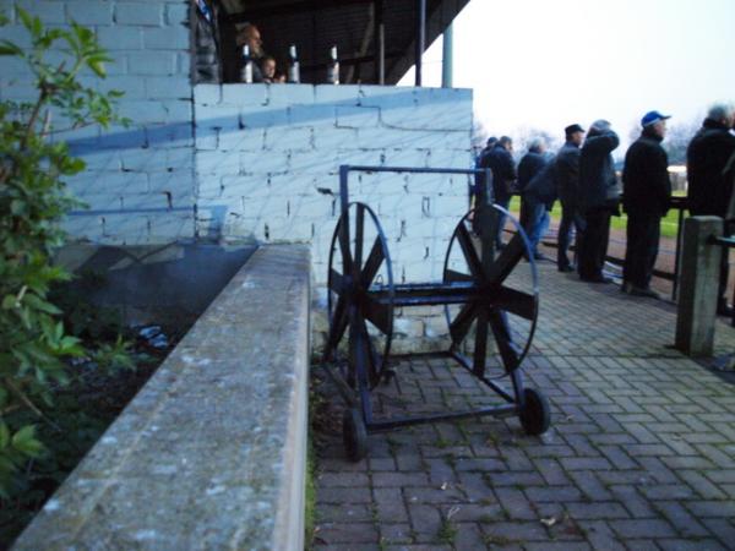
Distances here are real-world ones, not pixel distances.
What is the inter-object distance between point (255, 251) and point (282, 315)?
1.92 meters

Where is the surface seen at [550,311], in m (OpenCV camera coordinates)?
(1.85, 0.37, 6.77)

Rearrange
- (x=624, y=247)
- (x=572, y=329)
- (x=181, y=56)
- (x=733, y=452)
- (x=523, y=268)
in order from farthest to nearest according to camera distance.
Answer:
(x=624, y=247)
(x=523, y=268)
(x=572, y=329)
(x=181, y=56)
(x=733, y=452)

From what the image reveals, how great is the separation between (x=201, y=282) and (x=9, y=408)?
329 centimetres

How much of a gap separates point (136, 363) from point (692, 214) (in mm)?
5520

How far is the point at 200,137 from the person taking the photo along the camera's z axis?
4.67 metres

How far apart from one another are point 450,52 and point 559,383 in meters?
2.80

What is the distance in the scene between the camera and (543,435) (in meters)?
3.62

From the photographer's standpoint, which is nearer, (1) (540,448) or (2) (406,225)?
(1) (540,448)

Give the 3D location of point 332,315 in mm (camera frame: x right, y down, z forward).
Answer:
(-240, 274, 4609)

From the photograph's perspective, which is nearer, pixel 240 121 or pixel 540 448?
pixel 540 448

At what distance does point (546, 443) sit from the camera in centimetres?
351

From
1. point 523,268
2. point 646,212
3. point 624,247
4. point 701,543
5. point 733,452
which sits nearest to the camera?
point 701,543

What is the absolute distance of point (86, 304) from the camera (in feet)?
15.6

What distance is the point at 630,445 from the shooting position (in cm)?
350

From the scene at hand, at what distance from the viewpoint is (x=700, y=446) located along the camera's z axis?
11.5 ft

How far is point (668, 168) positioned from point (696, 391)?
3722 millimetres

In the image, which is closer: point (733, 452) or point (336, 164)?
point (733, 452)

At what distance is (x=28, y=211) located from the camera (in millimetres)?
1586

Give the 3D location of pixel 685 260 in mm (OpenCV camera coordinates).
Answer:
(2437, -117, 5137)

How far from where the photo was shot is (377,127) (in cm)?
479

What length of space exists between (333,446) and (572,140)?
6693 millimetres

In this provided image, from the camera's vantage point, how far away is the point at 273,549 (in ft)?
3.66
